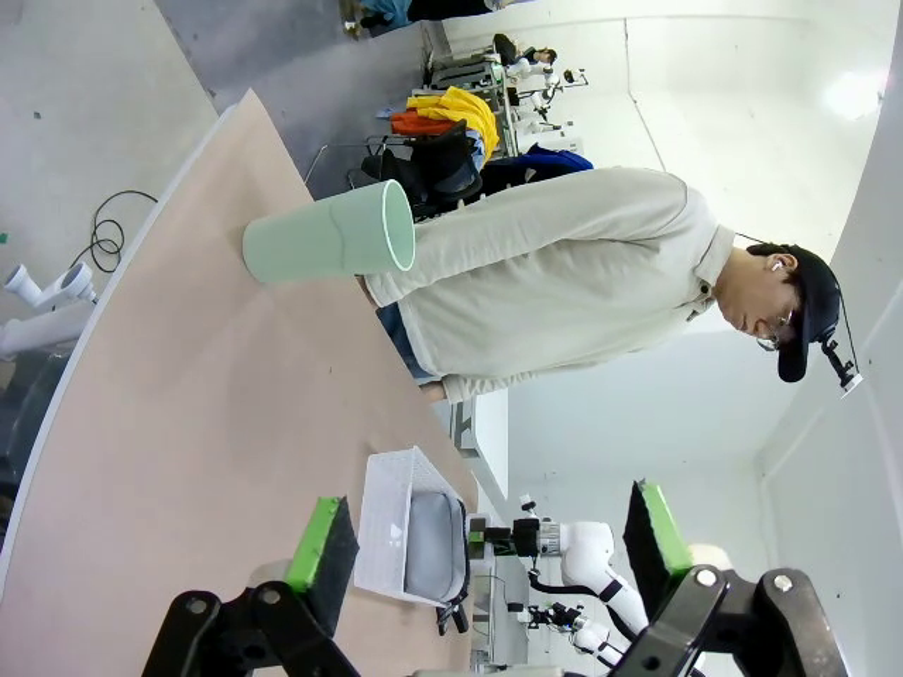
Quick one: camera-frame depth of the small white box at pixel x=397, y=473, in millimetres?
699 mm
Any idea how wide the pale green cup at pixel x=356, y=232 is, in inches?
2.8 in
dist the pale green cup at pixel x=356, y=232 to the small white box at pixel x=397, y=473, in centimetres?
38.4 cm
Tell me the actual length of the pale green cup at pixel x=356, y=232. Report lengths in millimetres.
172 mm
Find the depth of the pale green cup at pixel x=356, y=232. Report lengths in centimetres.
43.3 cm
